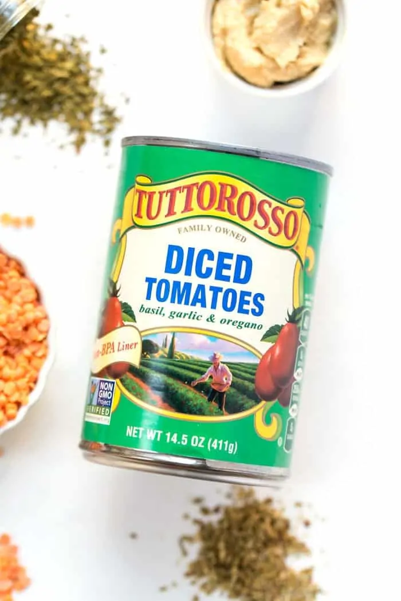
* **which farther point <370, 237> vs the can of diced tomatoes at <205, 310>:** Point <370, 237>
* **relative depth point <386, 5> wrt point <183, 315>:** 76 millimetres
* **more remote of point <385, 404> and the can lid at <230, 150>:** Point <385, 404>
